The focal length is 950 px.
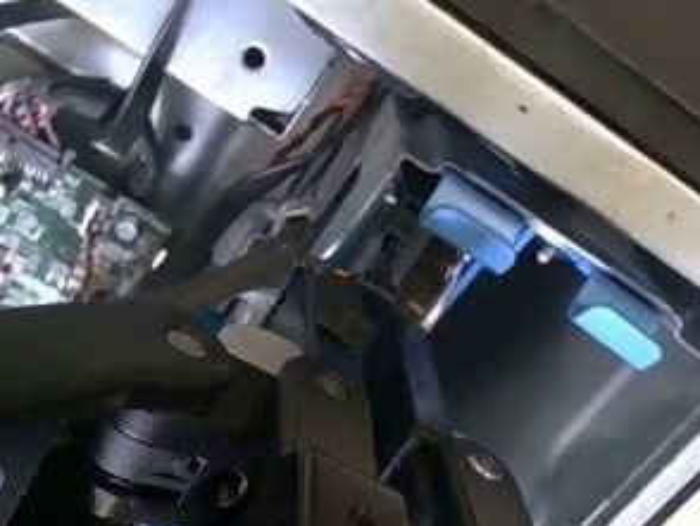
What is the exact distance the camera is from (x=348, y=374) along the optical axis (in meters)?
0.129

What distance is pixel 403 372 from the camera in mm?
135

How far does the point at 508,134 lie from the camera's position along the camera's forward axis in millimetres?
138

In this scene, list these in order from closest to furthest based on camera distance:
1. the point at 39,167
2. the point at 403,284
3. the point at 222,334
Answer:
the point at 222,334
the point at 403,284
the point at 39,167

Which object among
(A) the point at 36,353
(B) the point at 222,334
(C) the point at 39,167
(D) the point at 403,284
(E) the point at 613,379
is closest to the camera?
(A) the point at 36,353

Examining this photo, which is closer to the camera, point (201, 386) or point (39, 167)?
point (201, 386)

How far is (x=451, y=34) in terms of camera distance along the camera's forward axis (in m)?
0.133

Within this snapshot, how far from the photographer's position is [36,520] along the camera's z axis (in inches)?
3.95

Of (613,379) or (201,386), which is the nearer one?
(201,386)

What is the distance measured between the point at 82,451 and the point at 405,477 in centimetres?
4.3

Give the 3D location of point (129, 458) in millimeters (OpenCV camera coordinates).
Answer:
(-25, 22, 104)

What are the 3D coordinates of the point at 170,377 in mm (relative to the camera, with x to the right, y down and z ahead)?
(-20, 13, 102)

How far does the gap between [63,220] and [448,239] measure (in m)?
0.181

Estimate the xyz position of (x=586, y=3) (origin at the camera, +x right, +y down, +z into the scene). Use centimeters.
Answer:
(3.1, -3.4, 13.1)

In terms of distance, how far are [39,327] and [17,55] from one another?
0.211 m

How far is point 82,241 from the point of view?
303mm

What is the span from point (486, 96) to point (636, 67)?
2.0 cm

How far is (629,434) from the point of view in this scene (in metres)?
0.182

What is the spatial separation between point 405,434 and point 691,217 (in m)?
0.055

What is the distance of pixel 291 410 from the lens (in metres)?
0.111

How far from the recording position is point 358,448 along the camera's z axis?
0.360 ft

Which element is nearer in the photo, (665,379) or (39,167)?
(665,379)
